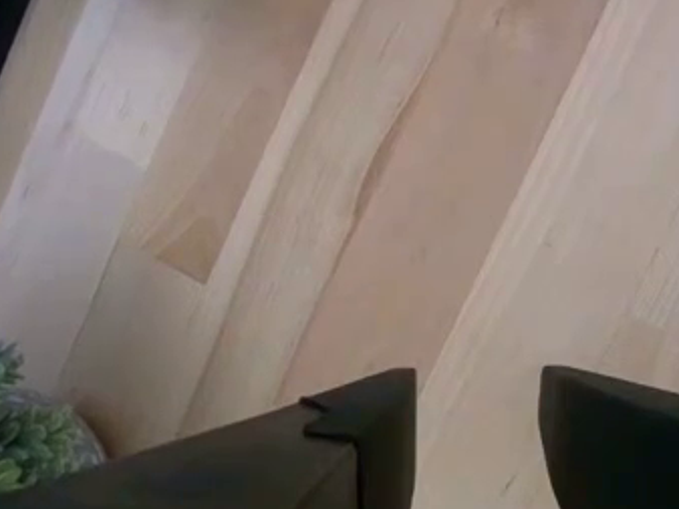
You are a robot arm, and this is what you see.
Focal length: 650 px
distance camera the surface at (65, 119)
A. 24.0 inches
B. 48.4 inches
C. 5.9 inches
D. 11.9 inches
D
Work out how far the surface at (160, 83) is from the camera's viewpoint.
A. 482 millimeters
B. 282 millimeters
B
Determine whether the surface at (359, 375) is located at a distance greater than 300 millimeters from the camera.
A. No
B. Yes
A
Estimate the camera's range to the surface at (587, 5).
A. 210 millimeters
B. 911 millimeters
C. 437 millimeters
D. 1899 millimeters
A
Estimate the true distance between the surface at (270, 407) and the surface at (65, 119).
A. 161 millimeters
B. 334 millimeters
A
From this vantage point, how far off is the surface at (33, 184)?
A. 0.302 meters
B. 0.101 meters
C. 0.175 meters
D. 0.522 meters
A
